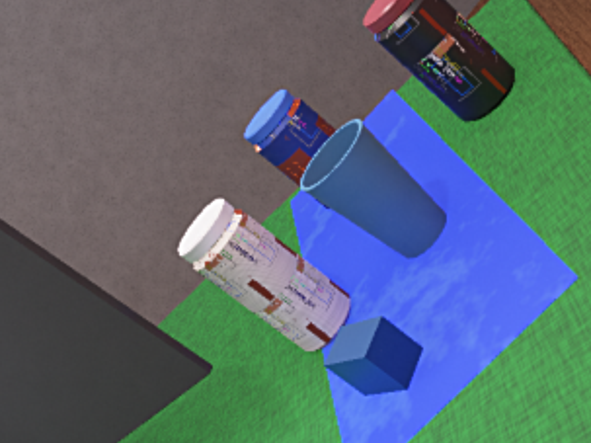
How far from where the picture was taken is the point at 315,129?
2.751ft

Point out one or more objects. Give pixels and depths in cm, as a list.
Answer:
- block [373, 356]: 52.7 cm
- jar [266, 276]: 64.4 cm
- cup [373, 192]: 61.2 cm

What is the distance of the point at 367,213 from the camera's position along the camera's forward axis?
62.2cm

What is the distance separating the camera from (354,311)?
0.68 metres

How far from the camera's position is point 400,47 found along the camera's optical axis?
68.8 centimetres

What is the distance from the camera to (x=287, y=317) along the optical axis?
65.9cm

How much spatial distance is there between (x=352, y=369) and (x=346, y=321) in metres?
0.13

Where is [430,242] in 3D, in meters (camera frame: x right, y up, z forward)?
(0.113, -0.018, 0.639)

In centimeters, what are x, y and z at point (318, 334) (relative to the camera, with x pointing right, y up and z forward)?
(2.1, -9.8, 66.7)

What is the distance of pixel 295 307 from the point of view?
65.6 cm

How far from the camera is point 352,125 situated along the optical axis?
64.6cm

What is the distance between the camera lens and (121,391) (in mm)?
595
